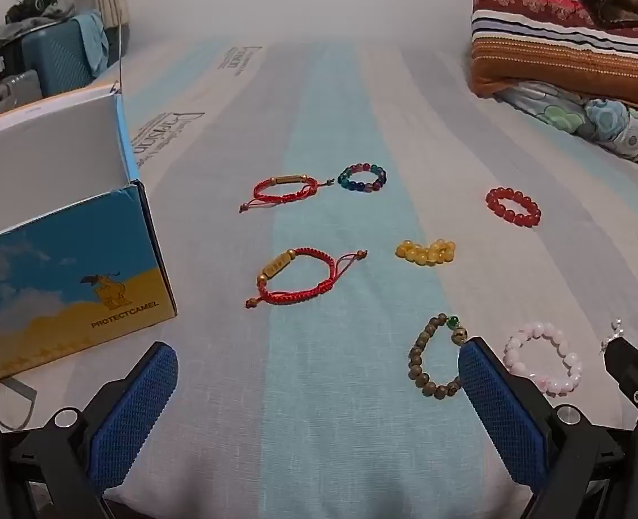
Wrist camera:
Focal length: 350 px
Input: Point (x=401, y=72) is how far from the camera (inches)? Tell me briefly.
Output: Depth: 35.6in.
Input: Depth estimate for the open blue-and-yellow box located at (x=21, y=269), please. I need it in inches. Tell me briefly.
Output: Depth: 6.0in.
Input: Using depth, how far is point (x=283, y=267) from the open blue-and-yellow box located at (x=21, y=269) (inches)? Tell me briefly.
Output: Around 8.0in, point to point.
